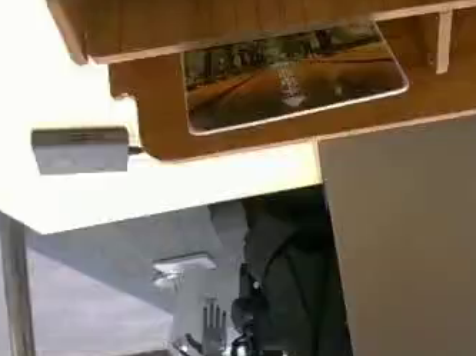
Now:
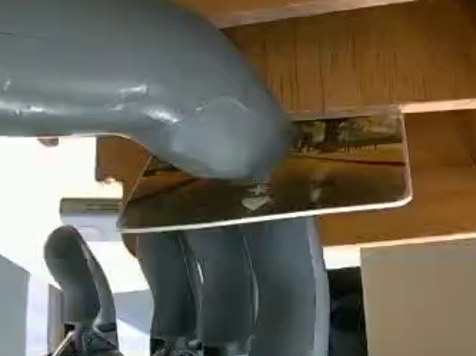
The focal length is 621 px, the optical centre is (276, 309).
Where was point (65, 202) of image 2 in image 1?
[37, 134]
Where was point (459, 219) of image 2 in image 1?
[415, 108]
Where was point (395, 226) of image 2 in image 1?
[373, 117]
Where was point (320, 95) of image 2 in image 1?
[302, 11]
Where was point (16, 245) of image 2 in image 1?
out of view
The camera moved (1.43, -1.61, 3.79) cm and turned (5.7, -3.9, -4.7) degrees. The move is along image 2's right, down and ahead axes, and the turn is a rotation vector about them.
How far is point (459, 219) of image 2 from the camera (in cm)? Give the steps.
Match in image 1: (415, 108)
Lens distortion: small
Without the rotation = (415, 108) rotated by (-5.7, 3.9, 4.7) degrees = (469, 185)
Parallax in y = 185 - 219 = -34 px
Pixels from centre = 185 - 309 = -124 px
Depth = (focal length × move down - pixels from centre × move ahead) / parallax = (621 × (-1.61) - (-124) × 3.79) / (-34) = (-999.81 - (-469.96)) / (-34) = -529.85 / (-34) = 15.6 cm
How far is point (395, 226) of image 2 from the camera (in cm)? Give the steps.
Match in image 1: (373, 117)
Lens distortion: small
Without the rotation = (373, 117) rotated by (-5.7, 3.9, 4.7) degrees = (427, 191)
Parallax in y = 191 - 226 = -35 px
Pixels from centre = 191 - 309 = -118 px
Depth = (focal length × move down - pixels from centre × move ahead) / parallax = (621 × (-1.61) - (-118) × 3.79) / (-35) = (-999.81 - (-447.22)) / (-35) = -552.59 / (-35) = 15.8 cm
